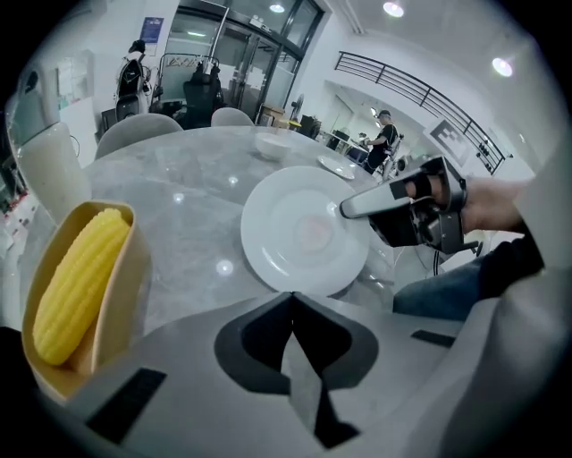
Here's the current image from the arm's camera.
| the spot at x=320, y=207 camera range (cm) | 15.9 |
| the spot at x=388, y=267 depth from viewpoint (cm) | 21.0 |
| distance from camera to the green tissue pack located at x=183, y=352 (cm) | not visible |
| plate pixel | x=299, y=233 |
